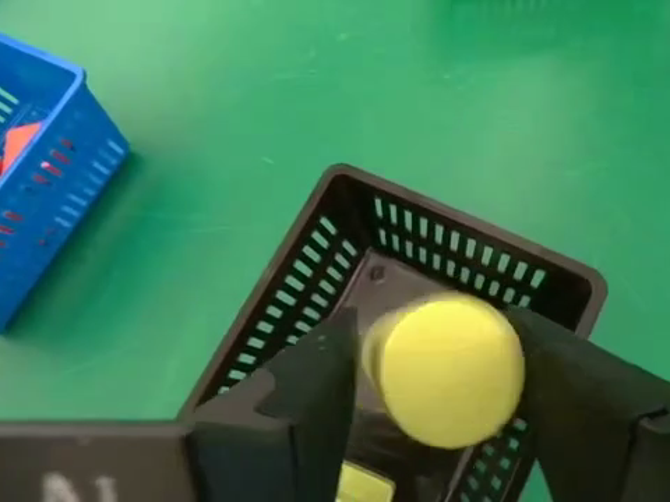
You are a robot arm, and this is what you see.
Query: Tell the distance of the fingers tips to the black slotted-plastic bin seen at (497, 279).
[A] 80 mm
[B] 50 mm
Result: A
Query: Please report the distance between the fingertips and the smooth yellow cylinder seen at (444, 367).
[A] 28 mm
[B] 9 mm
[C] 48 mm
[D] 16 mm
Result: A
